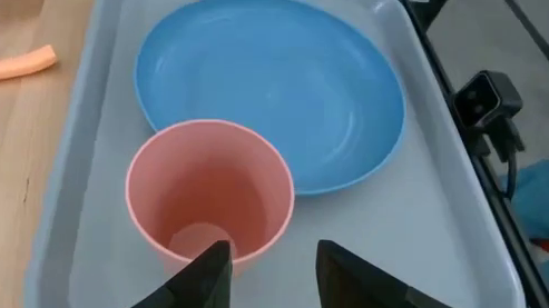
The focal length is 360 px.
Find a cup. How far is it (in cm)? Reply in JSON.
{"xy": [211, 194], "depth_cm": 25.0}
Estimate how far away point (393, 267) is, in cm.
29.9
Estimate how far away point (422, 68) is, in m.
0.397
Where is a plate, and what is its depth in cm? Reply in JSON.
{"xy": [267, 88], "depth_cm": 37.5}
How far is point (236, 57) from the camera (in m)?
0.388
